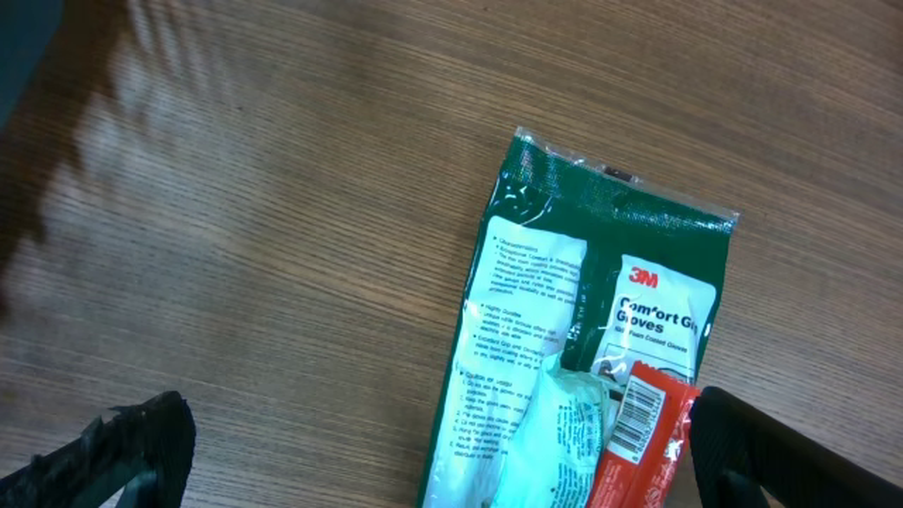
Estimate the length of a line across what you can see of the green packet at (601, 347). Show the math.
Real size ≈ 12.7 cm
Opposite edges: (460, 314), (698, 370)
Size in pixels = √((698 − 460)² + (370 − 314)²) = 244 px
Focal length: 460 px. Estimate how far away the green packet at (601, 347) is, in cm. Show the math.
Distance from the camera = focal length × real size / size in pixels = 460 × 12.7 / 244 = 23.9 cm
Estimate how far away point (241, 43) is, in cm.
23.0
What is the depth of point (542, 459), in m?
0.187
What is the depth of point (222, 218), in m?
0.219
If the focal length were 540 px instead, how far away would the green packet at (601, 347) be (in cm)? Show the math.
Distance from the camera = focal length × real size / size in pixels = 540 × 12.7 / 244 = 28.1 cm
